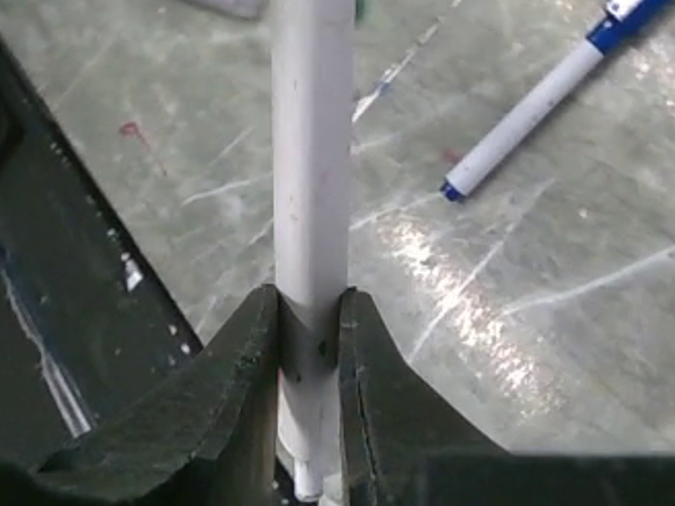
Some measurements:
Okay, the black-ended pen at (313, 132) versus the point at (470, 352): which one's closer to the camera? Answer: the black-ended pen at (313, 132)
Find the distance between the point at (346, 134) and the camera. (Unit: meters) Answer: approx. 0.129 meters
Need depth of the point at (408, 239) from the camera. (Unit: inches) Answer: approx. 11.8 inches
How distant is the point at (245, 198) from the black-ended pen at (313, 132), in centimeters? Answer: approx. 21.8 centimeters
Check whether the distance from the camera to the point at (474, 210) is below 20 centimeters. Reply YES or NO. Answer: NO
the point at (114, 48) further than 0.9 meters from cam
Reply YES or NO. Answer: NO
